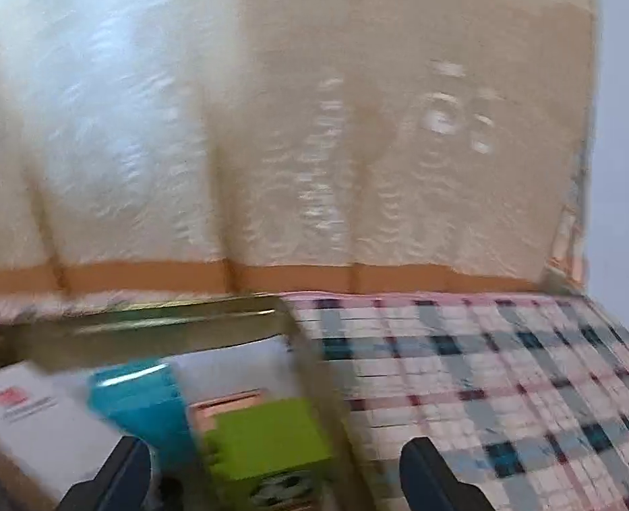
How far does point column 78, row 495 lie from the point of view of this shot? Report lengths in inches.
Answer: 2.7 inches
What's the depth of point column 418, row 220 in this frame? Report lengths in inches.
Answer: 12.9 inches
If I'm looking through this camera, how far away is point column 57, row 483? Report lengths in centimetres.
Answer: 9.6 centimetres
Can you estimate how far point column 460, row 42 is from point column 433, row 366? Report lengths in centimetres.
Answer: 23.3 centimetres
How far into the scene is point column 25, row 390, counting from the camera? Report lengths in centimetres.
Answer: 12.1 centimetres
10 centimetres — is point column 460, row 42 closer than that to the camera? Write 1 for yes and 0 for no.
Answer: 0
